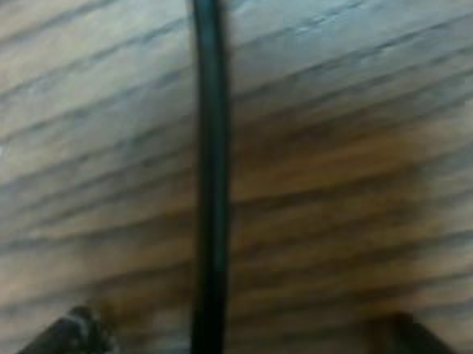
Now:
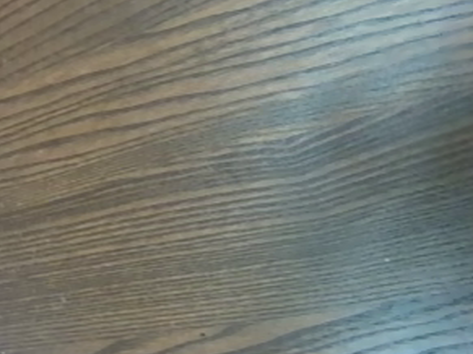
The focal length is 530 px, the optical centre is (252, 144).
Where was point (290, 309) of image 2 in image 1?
out of view
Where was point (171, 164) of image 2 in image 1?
out of view
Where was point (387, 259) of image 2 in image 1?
out of view
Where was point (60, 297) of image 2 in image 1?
out of view
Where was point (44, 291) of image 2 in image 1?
out of view
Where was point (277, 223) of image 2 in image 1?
out of view
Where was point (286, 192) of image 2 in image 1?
out of view
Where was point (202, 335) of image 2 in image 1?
out of view
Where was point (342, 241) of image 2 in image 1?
out of view
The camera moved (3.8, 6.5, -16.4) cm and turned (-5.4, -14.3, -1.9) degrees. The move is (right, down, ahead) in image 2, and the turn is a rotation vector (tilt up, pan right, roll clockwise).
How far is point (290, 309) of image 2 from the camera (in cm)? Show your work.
In image 1: out of view, so can't triangulate
Estimated depth: about 27.4 cm
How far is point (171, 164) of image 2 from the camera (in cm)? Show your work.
In image 1: out of view, so can't triangulate
Estimated depth: about 28.2 cm
